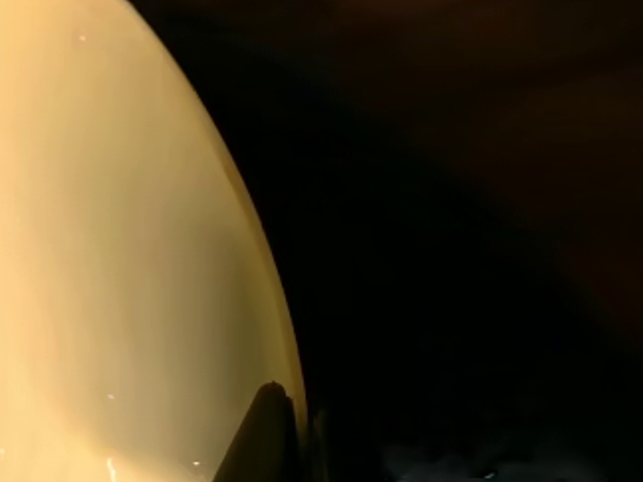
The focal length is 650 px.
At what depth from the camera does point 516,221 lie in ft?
0.362

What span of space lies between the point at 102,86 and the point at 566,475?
103mm

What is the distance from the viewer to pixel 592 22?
10.7cm

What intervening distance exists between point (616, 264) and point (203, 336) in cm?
6.9

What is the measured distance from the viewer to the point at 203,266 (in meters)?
0.109

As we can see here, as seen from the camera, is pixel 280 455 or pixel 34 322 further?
pixel 34 322

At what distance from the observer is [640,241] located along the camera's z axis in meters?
0.107

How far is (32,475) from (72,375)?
2.1 cm

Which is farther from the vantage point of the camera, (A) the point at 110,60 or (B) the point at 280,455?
(A) the point at 110,60

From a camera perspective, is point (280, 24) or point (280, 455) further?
point (280, 24)

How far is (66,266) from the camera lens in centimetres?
11.8

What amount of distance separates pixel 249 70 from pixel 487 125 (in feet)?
0.146

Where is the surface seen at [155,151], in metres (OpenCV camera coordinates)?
(-0.029, -0.016, 0.109)

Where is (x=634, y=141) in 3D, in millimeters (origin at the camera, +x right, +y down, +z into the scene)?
(51, -16, 106)

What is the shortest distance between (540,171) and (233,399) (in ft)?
0.210

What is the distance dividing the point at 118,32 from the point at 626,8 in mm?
85

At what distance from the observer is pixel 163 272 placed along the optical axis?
0.112 m

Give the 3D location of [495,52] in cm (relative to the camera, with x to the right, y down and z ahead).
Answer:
(3.0, -3.2, 11.0)

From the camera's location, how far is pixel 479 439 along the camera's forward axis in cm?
11.3

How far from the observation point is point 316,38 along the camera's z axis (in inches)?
4.57

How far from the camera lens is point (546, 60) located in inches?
4.27
